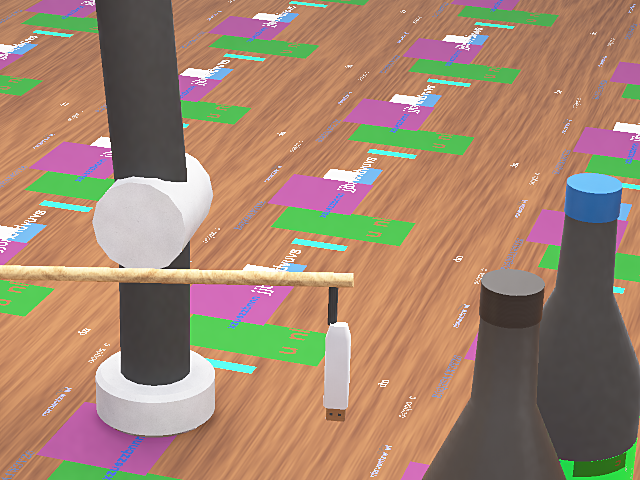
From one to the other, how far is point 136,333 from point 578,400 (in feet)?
1.353

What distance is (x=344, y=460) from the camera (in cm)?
125.8

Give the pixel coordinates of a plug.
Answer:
(337,371)

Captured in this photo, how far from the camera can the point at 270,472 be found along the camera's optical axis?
1.240 meters

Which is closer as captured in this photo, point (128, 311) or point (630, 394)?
point (630, 394)

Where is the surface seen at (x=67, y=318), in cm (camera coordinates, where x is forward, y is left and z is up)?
(145.7, 21.0, -6.5)

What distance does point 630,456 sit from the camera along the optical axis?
990mm

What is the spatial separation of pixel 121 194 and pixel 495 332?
45.3cm

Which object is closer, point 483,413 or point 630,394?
point 483,413

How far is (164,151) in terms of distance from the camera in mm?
1212

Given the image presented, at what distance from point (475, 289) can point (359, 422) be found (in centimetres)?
26.4

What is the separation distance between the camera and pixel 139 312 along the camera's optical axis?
1258mm

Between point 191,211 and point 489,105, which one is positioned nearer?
point 191,211

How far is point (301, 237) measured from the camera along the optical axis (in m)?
1.627

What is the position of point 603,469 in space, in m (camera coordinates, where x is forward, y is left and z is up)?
(0.977, -0.158, -0.128)

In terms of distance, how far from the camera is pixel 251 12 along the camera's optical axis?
2307 millimetres

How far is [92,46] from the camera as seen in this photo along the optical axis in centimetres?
215.0
